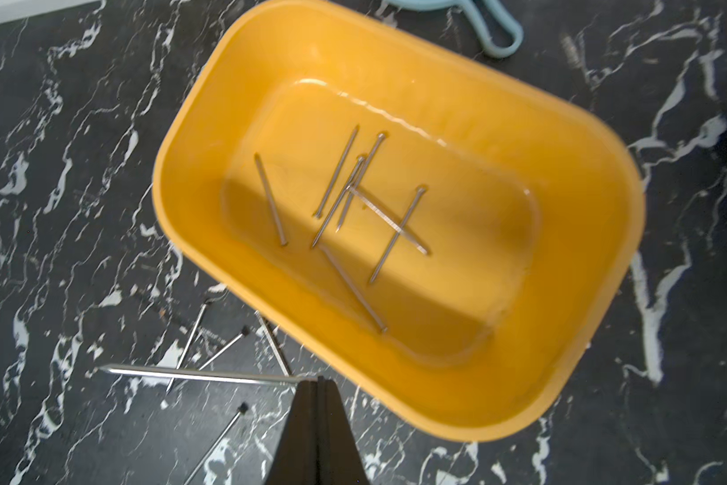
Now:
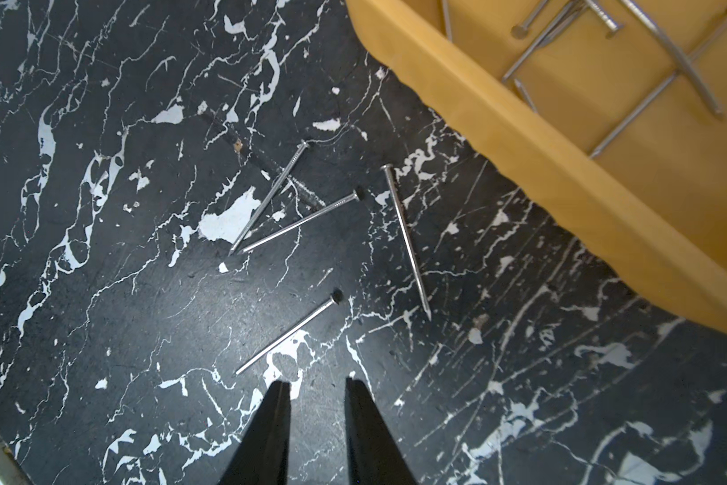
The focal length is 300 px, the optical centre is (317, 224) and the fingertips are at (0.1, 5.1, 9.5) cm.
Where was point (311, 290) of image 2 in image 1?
[227, 406]
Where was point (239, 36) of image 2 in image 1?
[152, 236]
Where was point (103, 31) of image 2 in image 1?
[57, 246]
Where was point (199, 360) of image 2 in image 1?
[156, 482]
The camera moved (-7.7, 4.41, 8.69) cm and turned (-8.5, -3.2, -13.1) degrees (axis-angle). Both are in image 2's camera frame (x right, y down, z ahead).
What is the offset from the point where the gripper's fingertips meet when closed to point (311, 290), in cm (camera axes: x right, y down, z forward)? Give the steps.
In image 1: (227, 406)
Lens distortion: small
Corrected for the turn = (227, 406) rotated by (8.5, 3.2, 13.1) degrees = (220, 327)
Parallax in x = 220 − 311 = -91 px
Pixels from centre = 220 − 317 = -97 px
Depth = (focal length × move right − pixels from centre × move ahead) / parallax = (300 × (-7.7) − (-97) × 8.69) / (-91) = (-2310 − (-842.93)) / (-91) = -1467.07 / (-91) = 16.1 cm
Right of the camera ≈ -0.3 cm
Down from the camera ≈ 3.3 cm
Offset = (right, down, depth) − fingertips = (-0.3, 3.3, 16.1) − (0.1, 5.1, 9.5) = (-0.4, -1.8, 6.6) cm
Would the fingertips close on that exact spot? no
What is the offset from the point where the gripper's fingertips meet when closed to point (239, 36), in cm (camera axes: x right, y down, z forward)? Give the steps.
In image 1: (152, 236)
Lens distortion: small, but non-square pixels can throw off triangulation
Estimated depth ≈ 17.8 cm
Right of the camera ≈ -4.6 cm
Down from the camera ≈ -10.4 cm
Offset = (right, down, depth) − fingertips = (-4.6, -10.4, 17.8) − (0.1, 5.1, 9.5) = (-4.7, -15.5, 8.3) cm
Would the fingertips close on that exact spot? no
